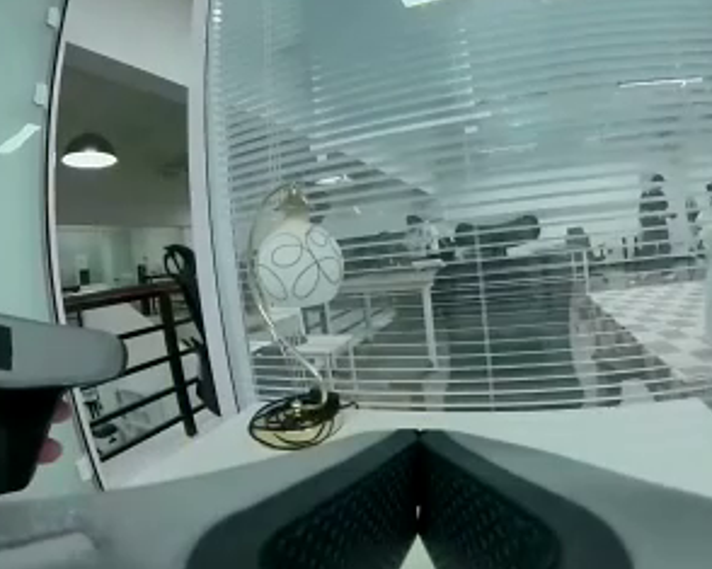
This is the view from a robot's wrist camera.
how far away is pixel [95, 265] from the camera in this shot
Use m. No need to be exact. 3.08 m or so.
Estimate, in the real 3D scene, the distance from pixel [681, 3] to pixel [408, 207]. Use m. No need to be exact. My estimate is 0.56 m.
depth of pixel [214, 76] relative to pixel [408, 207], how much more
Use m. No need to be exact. The gap is 0.13 m.
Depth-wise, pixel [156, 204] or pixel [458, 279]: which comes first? That's pixel [458, 279].
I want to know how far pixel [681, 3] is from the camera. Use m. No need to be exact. 0.32 m, roughly.
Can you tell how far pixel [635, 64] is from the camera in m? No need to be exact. I'd estimate 0.38 m.
